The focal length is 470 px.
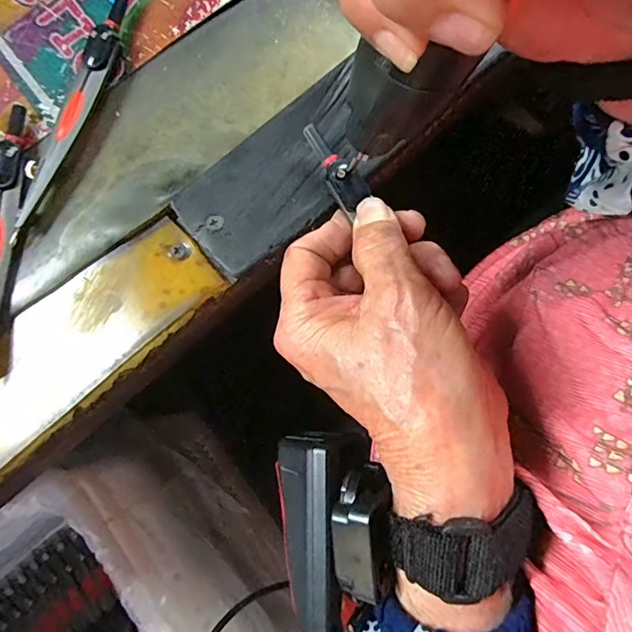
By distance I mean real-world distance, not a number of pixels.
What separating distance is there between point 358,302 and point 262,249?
0.174 feet

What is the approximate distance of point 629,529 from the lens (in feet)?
0.501

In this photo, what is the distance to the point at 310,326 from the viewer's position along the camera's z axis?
0.581 feet

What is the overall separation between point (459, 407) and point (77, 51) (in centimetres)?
24.6

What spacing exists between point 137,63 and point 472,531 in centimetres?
25.1

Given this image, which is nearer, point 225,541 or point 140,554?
point 140,554

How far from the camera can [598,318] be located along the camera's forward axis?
194 millimetres

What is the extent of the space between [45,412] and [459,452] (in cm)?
16.7

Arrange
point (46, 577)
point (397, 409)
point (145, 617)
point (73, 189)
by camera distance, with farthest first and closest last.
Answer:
point (46, 577), point (145, 617), point (73, 189), point (397, 409)

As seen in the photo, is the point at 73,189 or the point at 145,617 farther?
the point at 145,617

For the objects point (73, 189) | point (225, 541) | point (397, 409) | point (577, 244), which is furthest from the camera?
point (225, 541)

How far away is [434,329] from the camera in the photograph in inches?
6.16

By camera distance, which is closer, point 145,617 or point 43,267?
point 43,267

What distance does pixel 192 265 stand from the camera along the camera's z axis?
0.699 feet

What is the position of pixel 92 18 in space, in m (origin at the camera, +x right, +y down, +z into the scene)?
(-0.115, -0.153, 0.232)

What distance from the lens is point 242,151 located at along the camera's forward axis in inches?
8.30

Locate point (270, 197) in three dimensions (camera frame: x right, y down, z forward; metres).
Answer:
(-0.021, -0.054, 0.209)

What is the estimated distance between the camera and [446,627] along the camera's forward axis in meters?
0.154

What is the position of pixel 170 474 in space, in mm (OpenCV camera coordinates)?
(-128, 138, 410)

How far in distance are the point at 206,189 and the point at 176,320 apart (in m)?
0.060

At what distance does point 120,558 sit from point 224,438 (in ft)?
0.476

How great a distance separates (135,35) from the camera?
230 millimetres

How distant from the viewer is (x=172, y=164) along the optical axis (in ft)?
0.713
